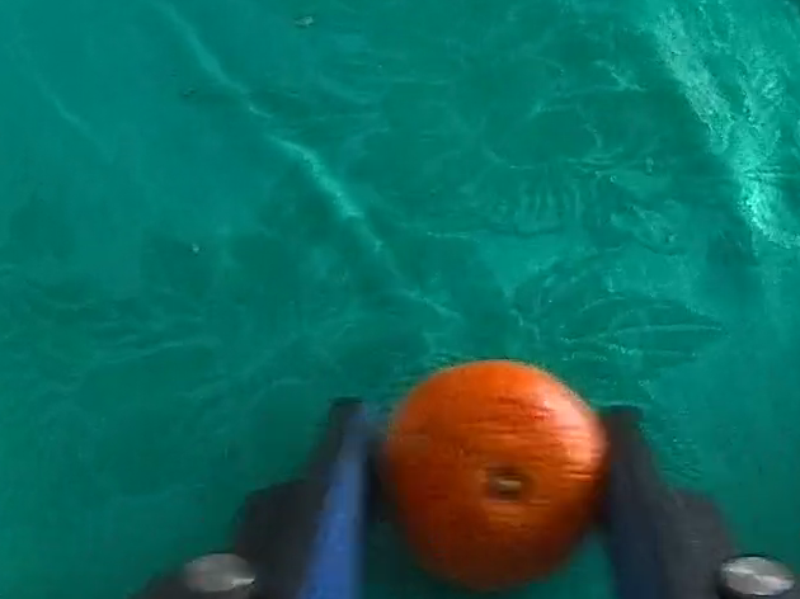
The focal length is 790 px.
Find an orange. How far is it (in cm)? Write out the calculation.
Pixel: (492, 453)
Edge pixels: (391, 495), (605, 452)
Size in the image = √((605 − 391)² + (495 − 452)²) = 218 px
Actual size ≈ 3.1 cm
Depth = focal length × actual size ÷ size in the image = 790 × 3.1 ÷ 218 = 11.2 cm
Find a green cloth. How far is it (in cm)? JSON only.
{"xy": [168, 122], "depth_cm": 16.1}
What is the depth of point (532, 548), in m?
0.10
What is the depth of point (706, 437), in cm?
12.9
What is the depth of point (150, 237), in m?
0.14
